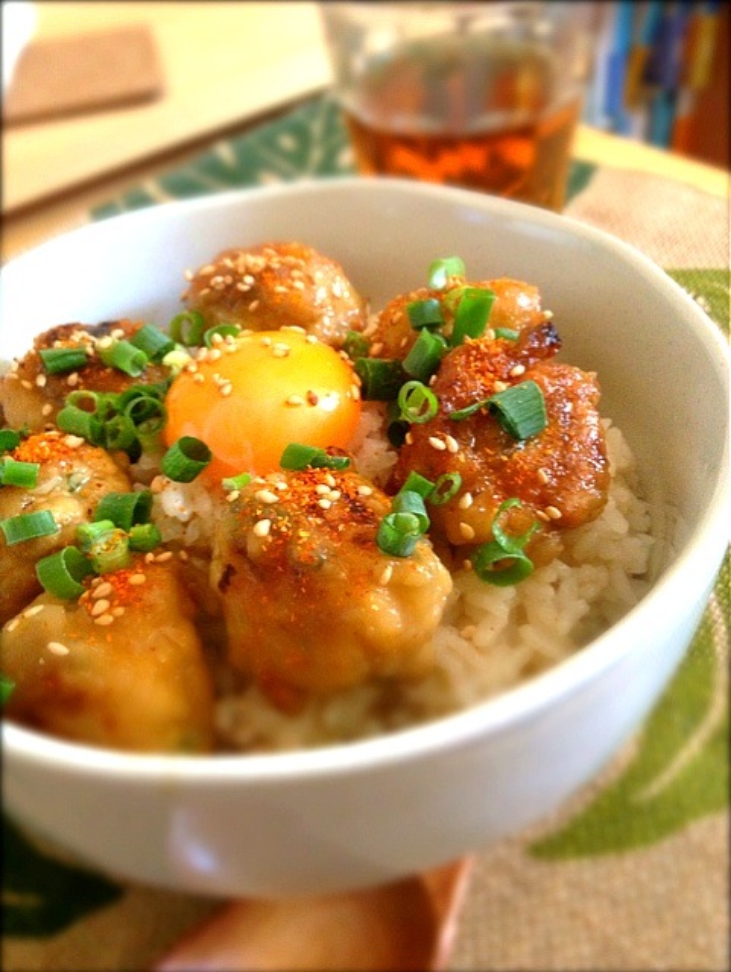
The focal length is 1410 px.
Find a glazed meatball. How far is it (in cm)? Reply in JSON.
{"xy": [321, 585], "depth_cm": 24.2}
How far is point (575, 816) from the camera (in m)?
0.409
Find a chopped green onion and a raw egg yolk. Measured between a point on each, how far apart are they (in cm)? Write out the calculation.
Chopped green onion: at (512, 409), depth ≈ 27.2 cm
Raw egg yolk: at (263, 400), depth ≈ 28.2 cm
Difference in the image plane ≈ 4.9 cm
Depth difference = 28.2 − 27.2 = 1.0 cm
Distance = √(difference in the image plane² + depth difference²) = √(4.9² + 1.0²) = 5.0 cm
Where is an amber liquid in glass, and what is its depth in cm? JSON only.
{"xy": [465, 120], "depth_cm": 48.0}
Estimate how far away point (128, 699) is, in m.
0.230
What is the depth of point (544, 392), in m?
0.277
